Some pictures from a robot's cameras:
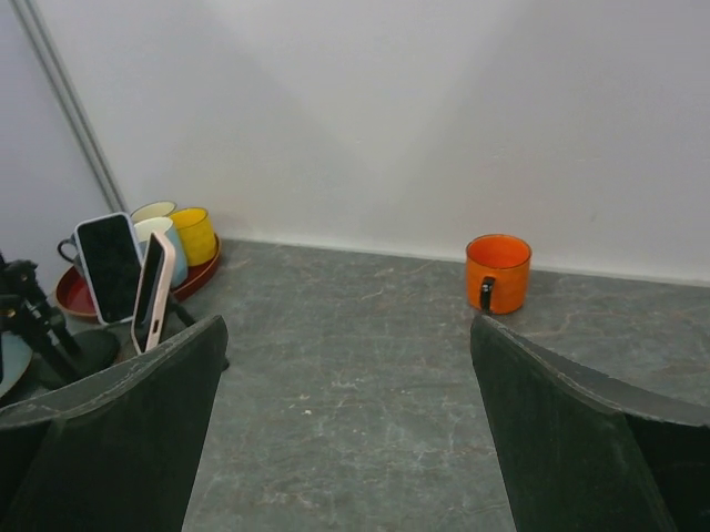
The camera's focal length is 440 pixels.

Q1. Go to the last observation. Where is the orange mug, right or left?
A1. right

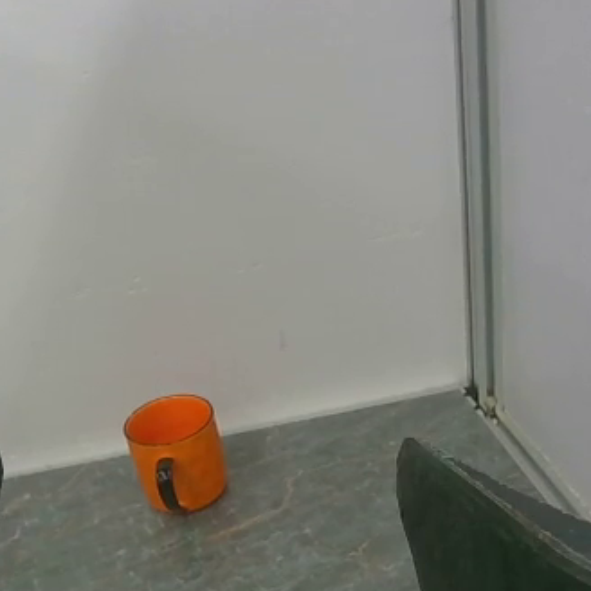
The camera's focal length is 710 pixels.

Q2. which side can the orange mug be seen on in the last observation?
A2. left

